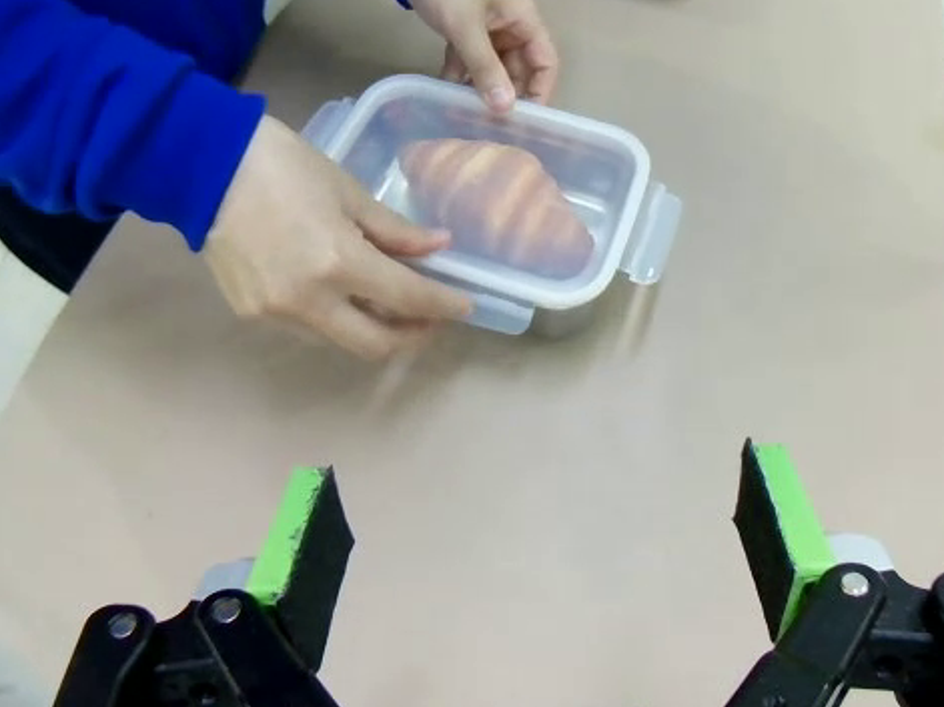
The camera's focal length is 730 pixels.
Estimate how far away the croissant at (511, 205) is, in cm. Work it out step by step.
Actual size: about 12.7 cm
Edges: (403, 171), (588, 230)
Apparent size = sqrt((588 - 403)^2 + (230 - 171)^2) = 194 px
Distance = focal length * actual size / apparent size = 730 * 12.7 / 194 = 47.8 cm
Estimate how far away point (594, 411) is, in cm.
40.8
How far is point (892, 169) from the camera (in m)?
0.514
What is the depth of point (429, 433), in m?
0.400
